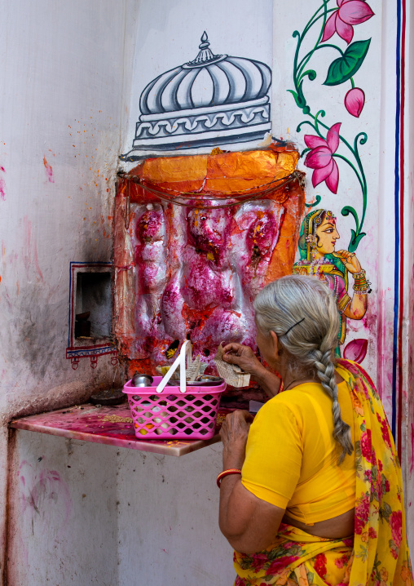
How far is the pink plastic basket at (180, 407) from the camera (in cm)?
162.5
